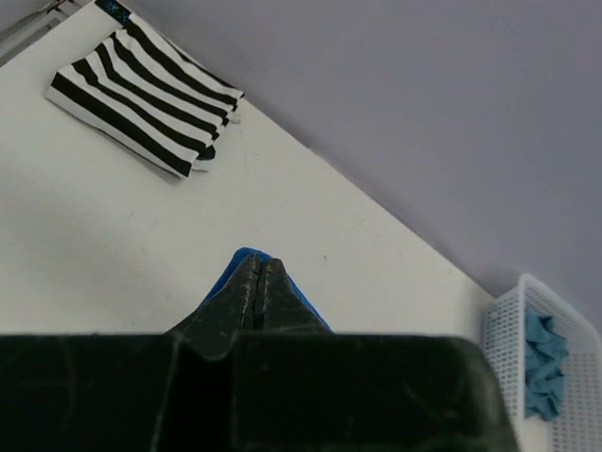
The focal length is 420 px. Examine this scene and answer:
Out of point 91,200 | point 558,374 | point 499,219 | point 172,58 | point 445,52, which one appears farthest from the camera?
point 558,374

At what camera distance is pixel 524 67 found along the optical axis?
20.74 inches

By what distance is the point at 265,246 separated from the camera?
61.1 centimetres

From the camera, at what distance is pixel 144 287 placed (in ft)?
1.61

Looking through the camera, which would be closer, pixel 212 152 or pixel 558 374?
pixel 212 152

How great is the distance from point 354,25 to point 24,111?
432 millimetres

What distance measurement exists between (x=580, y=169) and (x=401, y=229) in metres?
0.29

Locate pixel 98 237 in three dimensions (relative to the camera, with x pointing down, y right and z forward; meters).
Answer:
(0.013, -0.241, 0.481)

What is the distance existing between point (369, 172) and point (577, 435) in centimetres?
61.2

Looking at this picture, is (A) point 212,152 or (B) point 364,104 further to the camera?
(B) point 364,104

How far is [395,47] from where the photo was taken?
1.832 ft

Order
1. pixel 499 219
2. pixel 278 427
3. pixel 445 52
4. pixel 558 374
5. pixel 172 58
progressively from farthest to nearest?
1. pixel 558 374
2. pixel 499 219
3. pixel 172 58
4. pixel 445 52
5. pixel 278 427

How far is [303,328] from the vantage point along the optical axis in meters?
0.08

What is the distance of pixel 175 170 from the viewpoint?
532mm

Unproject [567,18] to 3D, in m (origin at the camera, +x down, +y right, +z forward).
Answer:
(-0.231, 0.297, 0.473)

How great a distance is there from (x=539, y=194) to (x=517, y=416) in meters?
0.34

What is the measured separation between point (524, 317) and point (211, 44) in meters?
0.69

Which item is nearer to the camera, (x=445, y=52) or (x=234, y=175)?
(x=445, y=52)

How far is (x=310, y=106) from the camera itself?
2.227ft

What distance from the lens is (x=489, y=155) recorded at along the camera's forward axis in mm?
642

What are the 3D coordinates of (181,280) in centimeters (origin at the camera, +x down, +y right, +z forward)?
(6.9, -15.1, 52.1)

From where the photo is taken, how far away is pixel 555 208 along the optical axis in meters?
0.68
